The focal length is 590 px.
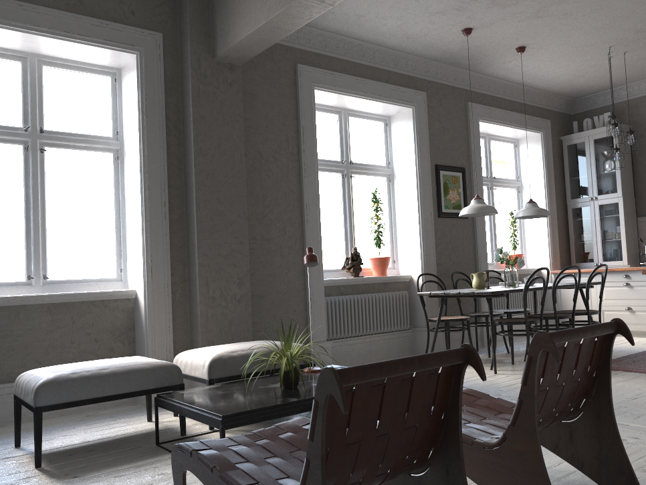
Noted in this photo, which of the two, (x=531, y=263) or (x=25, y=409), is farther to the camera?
(x=531, y=263)

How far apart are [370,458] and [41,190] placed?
3.97m

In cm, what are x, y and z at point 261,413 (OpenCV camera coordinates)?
(-30, 84, 294)

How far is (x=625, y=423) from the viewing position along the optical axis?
3.31 m

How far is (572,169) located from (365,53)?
3.77 meters

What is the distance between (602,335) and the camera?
2.18 m

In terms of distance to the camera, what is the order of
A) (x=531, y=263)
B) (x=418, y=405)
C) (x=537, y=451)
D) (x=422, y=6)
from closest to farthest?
(x=418, y=405) → (x=537, y=451) → (x=422, y=6) → (x=531, y=263)

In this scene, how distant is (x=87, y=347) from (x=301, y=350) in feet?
6.72

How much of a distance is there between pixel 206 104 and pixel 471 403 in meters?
3.38

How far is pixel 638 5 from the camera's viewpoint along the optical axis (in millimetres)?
5405

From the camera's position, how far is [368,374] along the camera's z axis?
1.43m

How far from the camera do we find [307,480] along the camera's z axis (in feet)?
4.67

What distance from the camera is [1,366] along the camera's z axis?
4.26 metres

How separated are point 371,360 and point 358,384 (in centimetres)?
487

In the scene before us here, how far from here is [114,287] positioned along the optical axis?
4.91 m

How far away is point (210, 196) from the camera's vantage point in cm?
486

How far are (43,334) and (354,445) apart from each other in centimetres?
361

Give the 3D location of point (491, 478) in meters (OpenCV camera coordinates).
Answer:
(0.59, 0.82, 2.03)

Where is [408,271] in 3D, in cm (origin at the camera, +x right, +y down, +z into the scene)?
(97, 33, 667)

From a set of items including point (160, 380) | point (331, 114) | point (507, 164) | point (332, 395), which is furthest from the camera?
point (507, 164)

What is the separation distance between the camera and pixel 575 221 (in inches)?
322

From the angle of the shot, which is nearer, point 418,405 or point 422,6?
point 418,405

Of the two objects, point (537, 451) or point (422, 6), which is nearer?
point (537, 451)
